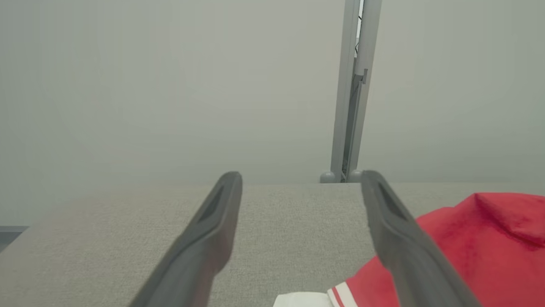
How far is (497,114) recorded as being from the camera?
0.687 meters

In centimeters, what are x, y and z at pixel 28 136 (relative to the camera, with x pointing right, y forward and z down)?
(-57.8, 75.9, -3.9)

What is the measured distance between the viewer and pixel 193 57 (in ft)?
2.173

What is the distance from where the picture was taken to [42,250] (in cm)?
36.7

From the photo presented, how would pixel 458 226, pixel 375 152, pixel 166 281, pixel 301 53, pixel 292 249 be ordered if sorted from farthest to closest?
pixel 375 152 > pixel 301 53 > pixel 292 249 > pixel 458 226 > pixel 166 281

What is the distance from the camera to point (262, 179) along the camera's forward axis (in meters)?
0.789

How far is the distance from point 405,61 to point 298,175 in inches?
14.82

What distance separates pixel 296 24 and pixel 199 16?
0.198 m

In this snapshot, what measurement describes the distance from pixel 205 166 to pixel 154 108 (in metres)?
0.181

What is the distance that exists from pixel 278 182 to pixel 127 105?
398 millimetres

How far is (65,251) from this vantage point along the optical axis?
35.9cm

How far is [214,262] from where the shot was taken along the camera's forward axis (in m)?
0.081

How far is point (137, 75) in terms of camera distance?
685 mm

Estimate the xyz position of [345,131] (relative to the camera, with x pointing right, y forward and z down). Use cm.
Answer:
(18.2, 72.9, -5.4)

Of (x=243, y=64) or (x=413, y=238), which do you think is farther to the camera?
(x=243, y=64)

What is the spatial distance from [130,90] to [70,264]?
0.455 metres

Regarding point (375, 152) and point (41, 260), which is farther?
point (375, 152)

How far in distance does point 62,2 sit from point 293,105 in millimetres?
506

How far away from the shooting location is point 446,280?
0.059 meters

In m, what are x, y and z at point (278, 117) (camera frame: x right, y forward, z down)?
(0.015, 0.713, -0.085)

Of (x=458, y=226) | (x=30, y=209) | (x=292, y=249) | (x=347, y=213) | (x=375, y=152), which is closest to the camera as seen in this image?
(x=458, y=226)

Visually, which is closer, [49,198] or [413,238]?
[413,238]

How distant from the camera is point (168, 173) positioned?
790 mm
